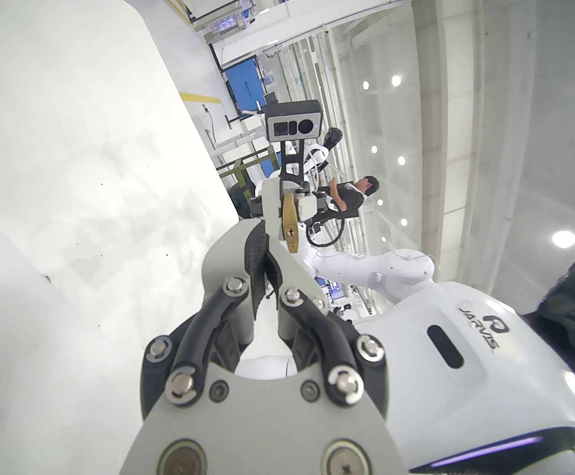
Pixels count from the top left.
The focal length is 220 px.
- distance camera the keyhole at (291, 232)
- 0.18 m
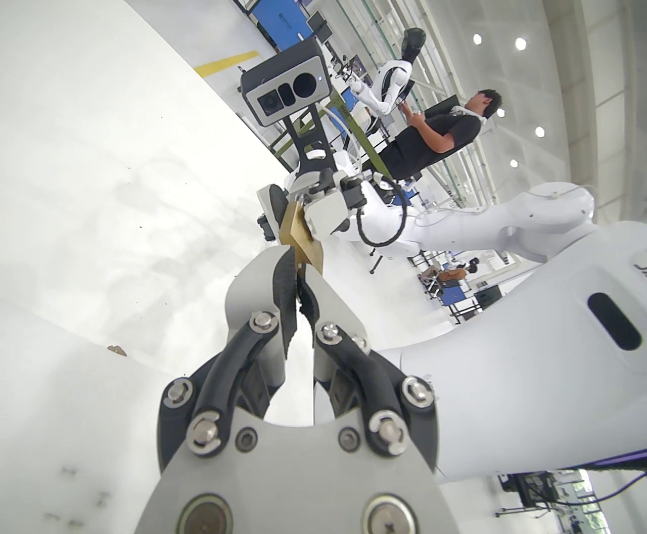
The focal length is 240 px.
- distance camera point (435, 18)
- 3.79 m
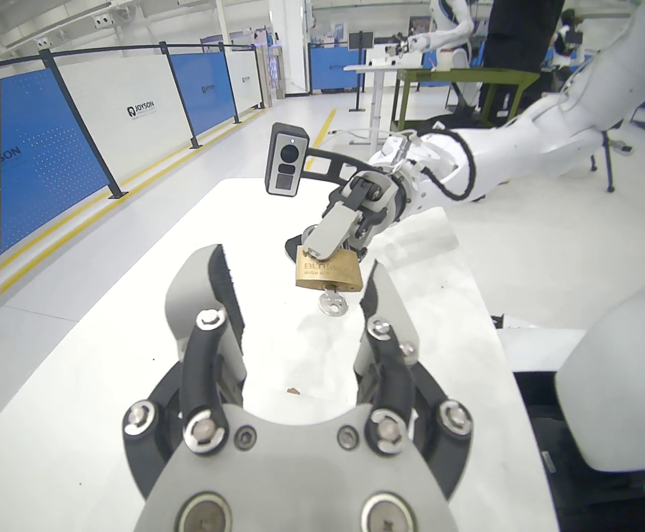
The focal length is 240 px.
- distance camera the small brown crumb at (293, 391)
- 0.26 m
